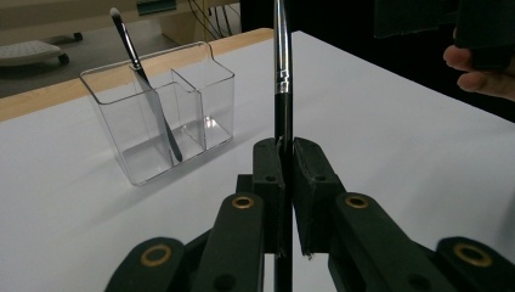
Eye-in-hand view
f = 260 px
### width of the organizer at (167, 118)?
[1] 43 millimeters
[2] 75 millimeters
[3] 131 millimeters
3

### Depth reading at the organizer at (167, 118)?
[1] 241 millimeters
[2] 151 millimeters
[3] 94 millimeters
1

